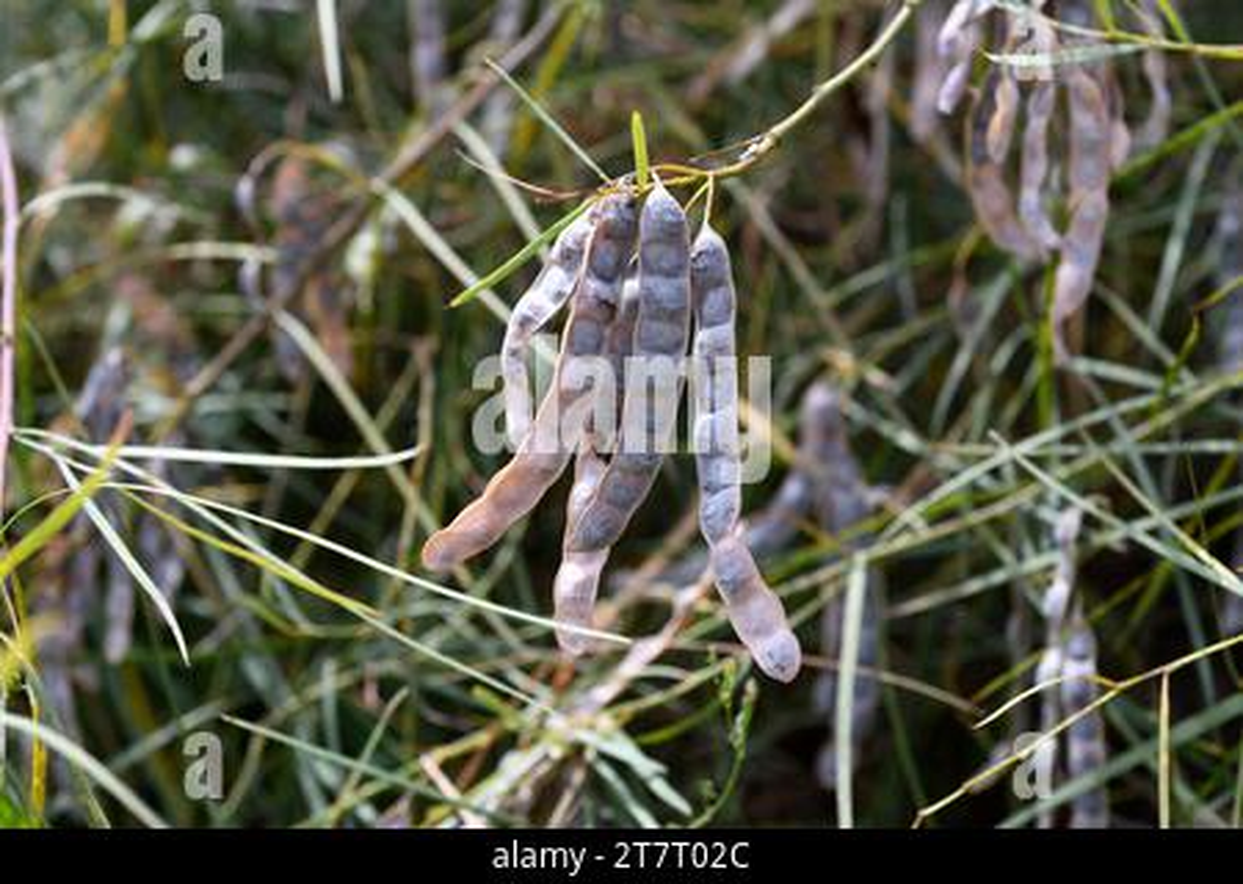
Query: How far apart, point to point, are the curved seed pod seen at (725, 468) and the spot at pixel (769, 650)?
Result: around 1.4 inches
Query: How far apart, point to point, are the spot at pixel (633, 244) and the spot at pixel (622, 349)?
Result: around 0.8 inches
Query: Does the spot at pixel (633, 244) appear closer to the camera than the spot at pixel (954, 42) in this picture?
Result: yes
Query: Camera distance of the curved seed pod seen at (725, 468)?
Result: around 21.4 inches
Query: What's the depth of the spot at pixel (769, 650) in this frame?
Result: around 21.5 inches
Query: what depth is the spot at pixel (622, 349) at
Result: around 21.6 inches
